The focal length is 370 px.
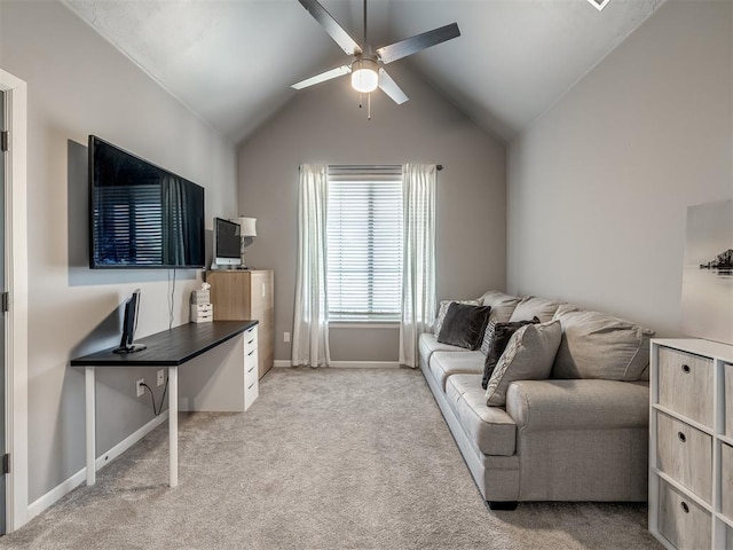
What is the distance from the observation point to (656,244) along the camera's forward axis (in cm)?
210

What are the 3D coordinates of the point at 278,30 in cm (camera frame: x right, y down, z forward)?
(-77, -215, 321)

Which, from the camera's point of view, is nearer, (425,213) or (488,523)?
(488,523)

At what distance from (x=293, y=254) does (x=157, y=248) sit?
2.00 m

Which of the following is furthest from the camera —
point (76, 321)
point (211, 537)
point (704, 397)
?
point (76, 321)

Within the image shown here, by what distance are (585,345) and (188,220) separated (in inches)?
118

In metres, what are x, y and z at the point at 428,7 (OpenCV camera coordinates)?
(0.54, -2.32, 3.17)

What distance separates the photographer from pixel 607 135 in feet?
8.34

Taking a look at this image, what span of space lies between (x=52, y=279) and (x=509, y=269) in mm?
4171

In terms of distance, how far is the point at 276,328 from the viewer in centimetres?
452

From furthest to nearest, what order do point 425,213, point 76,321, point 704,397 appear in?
point 425,213
point 76,321
point 704,397

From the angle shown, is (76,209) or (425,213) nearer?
(76,209)

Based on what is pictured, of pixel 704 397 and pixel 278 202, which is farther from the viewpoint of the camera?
pixel 278 202

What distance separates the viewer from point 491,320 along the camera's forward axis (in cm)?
345

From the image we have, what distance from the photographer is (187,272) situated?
131 inches

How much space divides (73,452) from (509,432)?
7.73ft

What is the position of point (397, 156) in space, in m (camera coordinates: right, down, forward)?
(0.38, -1.44, 4.44)

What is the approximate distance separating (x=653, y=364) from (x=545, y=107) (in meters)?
2.66

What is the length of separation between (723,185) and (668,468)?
130 centimetres

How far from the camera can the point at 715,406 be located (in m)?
1.34

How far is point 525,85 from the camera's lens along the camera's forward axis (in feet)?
10.8

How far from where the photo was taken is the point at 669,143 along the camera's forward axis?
2.00 metres

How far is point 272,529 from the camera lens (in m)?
1.70
